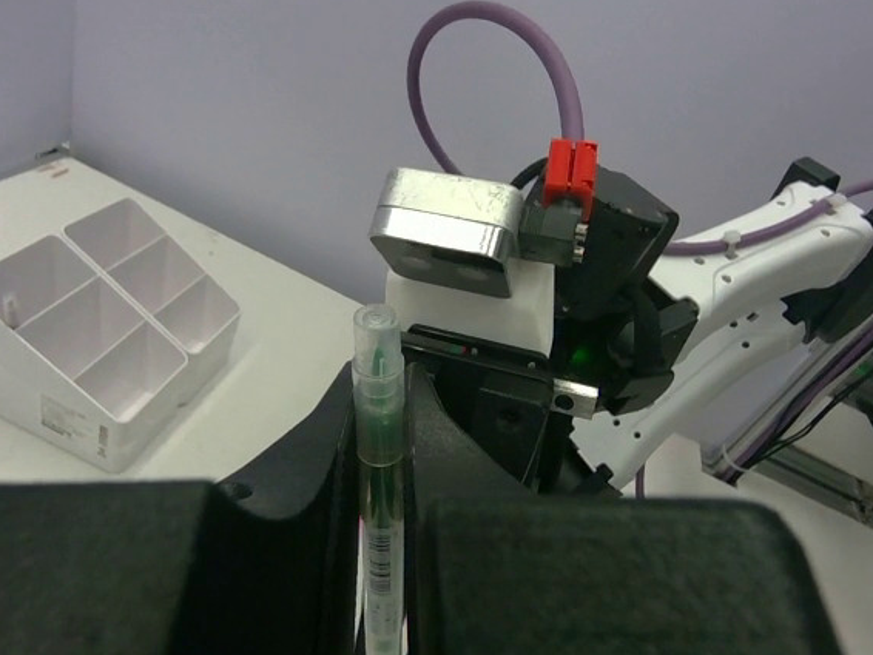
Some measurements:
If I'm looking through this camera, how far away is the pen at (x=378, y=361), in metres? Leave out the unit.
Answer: 0.114
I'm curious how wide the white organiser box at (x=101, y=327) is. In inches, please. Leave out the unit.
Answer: 8.4
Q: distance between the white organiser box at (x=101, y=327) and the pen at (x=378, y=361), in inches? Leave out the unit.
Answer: 19.9
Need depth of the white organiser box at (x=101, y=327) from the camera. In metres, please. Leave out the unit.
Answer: 0.539
